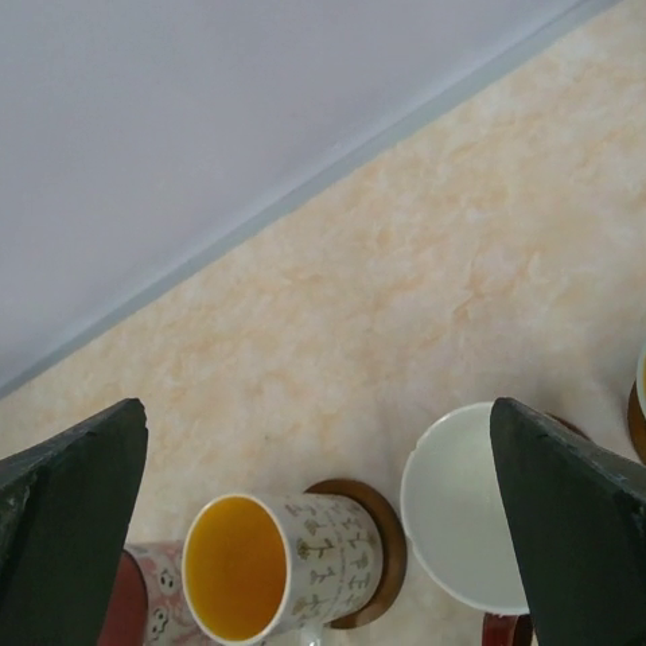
Input: Do we move right or left to line up with the brown coaster at x=347, y=487?
Output: Right.
Input: The brown coaster at x=347, y=487: still ahead of the fingertips after they advance 25 cm in the direction they face?
Output: Nope.
